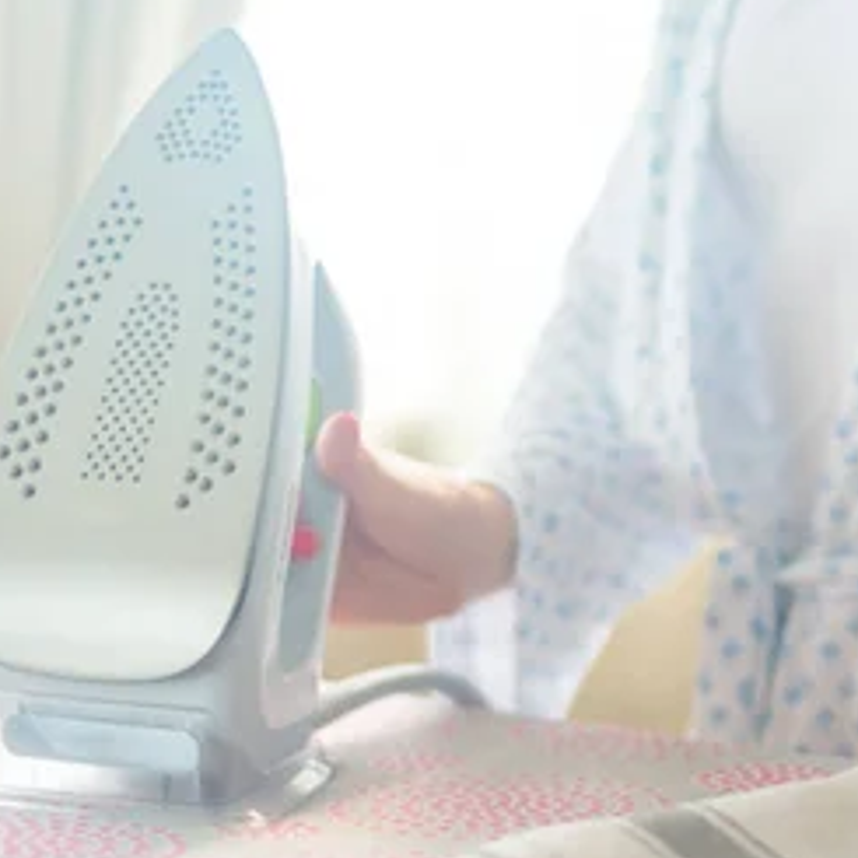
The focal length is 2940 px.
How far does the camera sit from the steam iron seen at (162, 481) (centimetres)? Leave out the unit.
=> 107.6
